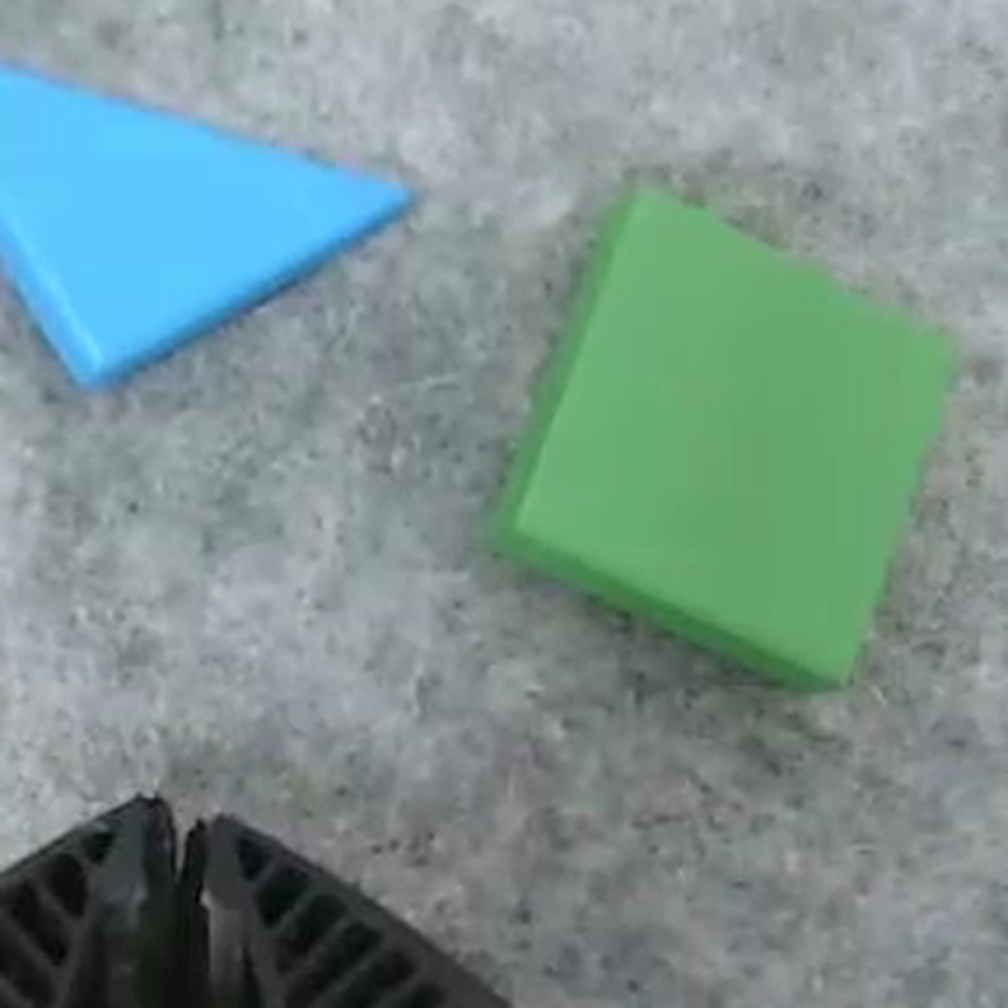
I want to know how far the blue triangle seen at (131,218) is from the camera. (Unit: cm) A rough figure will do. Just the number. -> 14
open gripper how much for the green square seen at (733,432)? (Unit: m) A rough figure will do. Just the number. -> 0.04
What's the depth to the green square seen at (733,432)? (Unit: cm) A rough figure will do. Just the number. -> 14
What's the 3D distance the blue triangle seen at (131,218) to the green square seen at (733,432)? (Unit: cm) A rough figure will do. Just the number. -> 6
